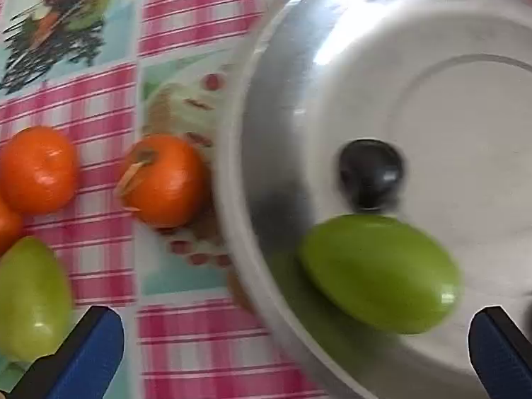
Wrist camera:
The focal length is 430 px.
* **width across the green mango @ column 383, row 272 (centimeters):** 3.5
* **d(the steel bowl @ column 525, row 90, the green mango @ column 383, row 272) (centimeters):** 11.9
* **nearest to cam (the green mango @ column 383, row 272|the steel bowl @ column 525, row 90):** green mango
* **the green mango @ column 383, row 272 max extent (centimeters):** 5.5
